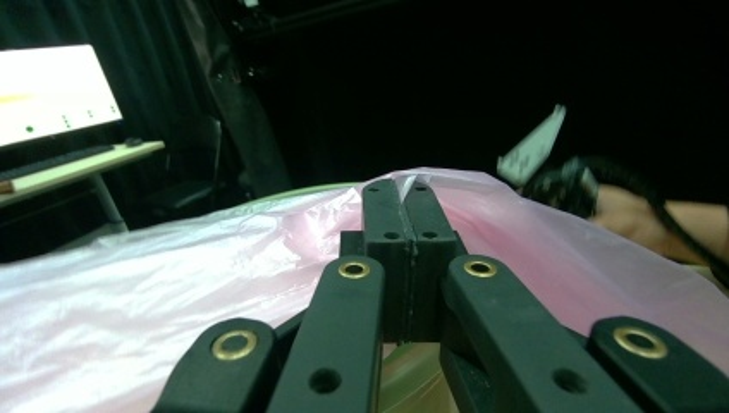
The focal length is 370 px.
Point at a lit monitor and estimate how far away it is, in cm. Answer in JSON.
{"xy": [52, 92], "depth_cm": 157.5}
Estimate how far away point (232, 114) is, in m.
1.415
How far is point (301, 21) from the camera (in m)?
1.114
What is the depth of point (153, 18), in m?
2.116
